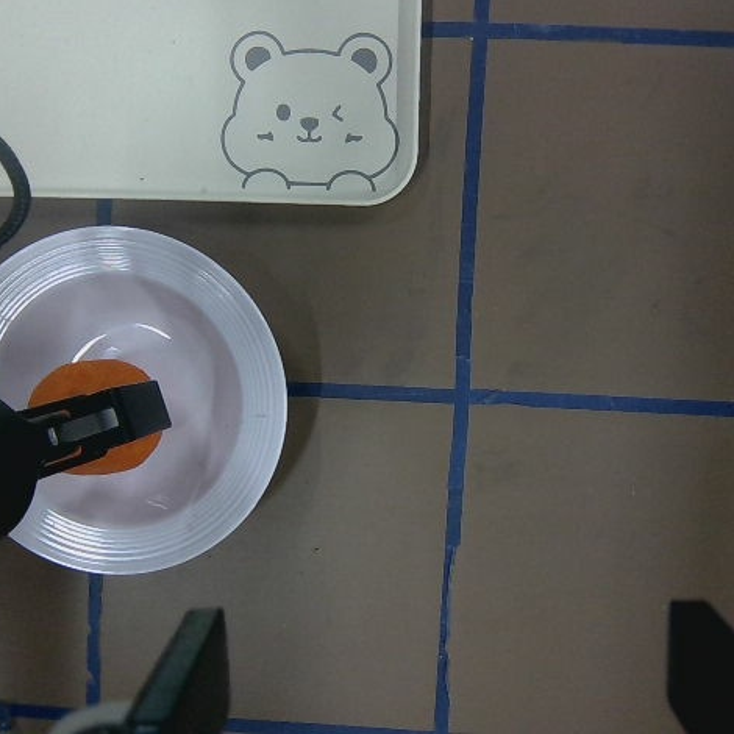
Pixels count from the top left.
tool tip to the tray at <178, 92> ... 420 millimetres
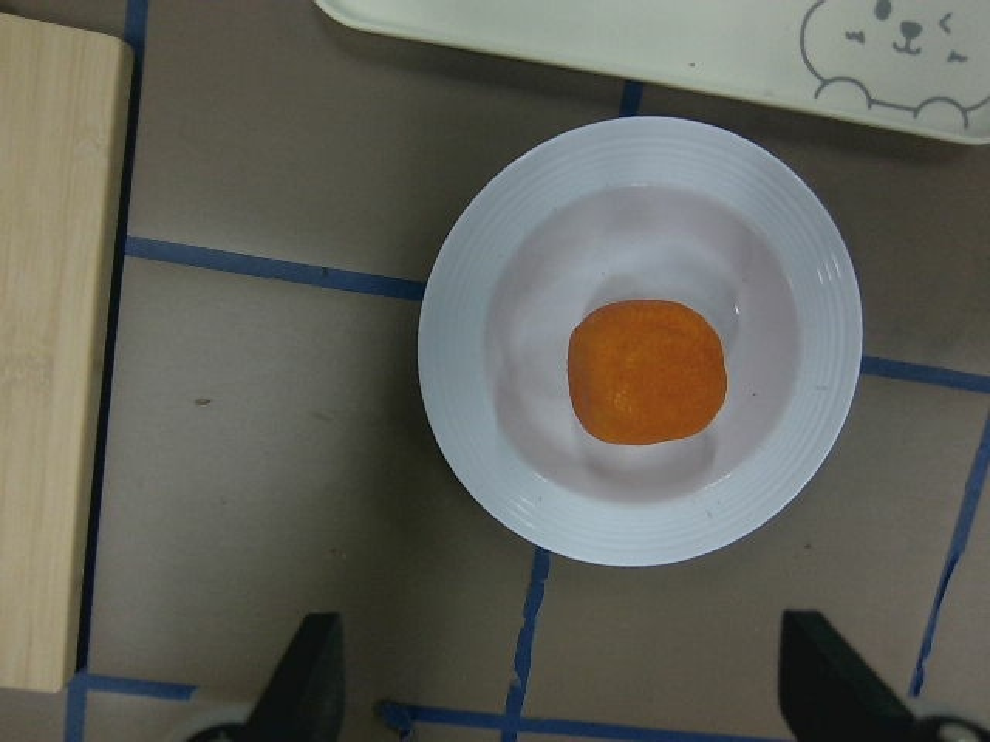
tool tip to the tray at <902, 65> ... 362 millimetres
